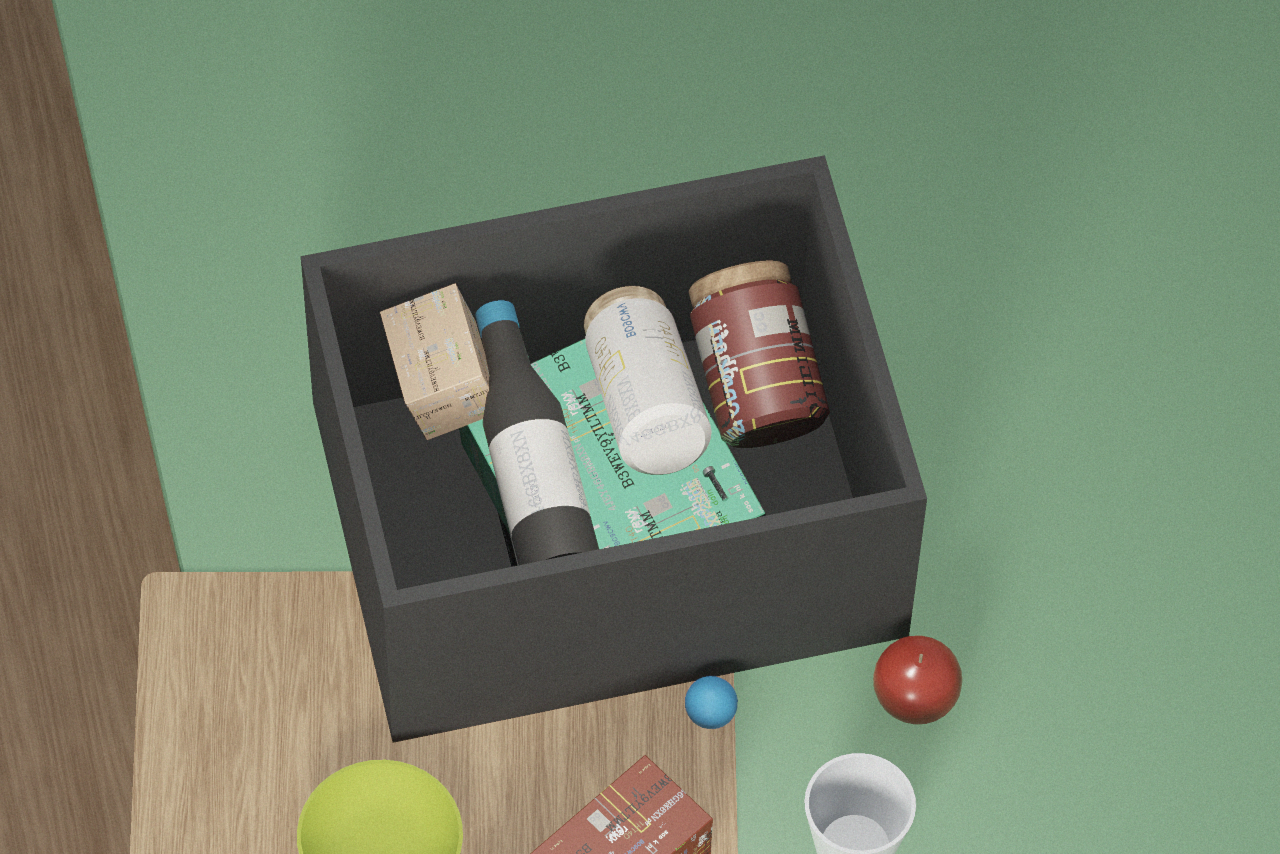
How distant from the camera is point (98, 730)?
4.537m

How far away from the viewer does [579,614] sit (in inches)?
145.87

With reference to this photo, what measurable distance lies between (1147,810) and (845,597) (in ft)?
0.908

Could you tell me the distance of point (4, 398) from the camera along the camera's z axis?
4.702m

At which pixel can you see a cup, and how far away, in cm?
(859, 806), 378.1 cm

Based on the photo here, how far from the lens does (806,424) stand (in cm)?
378.6

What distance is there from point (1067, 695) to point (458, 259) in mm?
565

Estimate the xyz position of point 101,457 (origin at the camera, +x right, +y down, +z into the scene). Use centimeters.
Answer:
(-49.4, 2.8, 467.3)

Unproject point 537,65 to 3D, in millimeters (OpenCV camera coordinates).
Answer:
(-83, -292, 4117)

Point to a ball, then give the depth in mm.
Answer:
(711,702), 3795 mm

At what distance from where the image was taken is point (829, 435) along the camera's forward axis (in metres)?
3.948

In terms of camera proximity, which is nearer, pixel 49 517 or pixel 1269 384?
pixel 1269 384

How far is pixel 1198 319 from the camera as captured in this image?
400.9cm

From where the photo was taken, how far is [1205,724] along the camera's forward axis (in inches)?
150.99

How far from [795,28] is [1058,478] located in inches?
18.09

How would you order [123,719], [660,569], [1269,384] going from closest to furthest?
[660,569] → [1269,384] → [123,719]

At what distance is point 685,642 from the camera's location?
378.5 centimetres

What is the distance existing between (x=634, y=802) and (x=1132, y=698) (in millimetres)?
401

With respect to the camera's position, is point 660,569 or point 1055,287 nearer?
point 660,569
